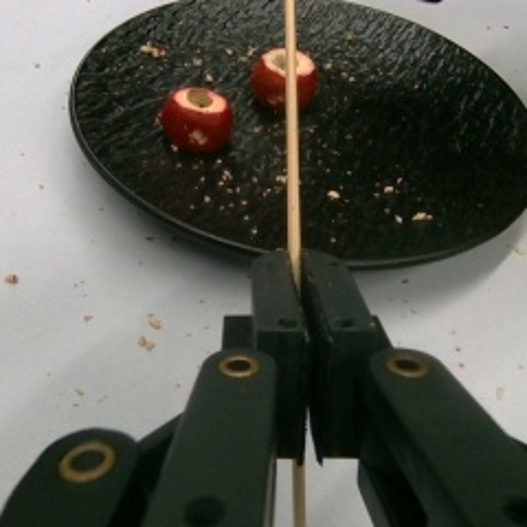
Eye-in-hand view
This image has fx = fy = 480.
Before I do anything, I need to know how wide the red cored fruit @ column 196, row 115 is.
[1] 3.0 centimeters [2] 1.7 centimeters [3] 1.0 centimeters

[1]

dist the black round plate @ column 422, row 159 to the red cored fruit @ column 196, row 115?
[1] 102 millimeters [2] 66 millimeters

[1]

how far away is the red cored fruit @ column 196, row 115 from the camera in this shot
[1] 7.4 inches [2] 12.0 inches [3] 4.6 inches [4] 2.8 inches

[1]

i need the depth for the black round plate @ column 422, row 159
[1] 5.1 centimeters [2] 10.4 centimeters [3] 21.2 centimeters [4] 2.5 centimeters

[3]

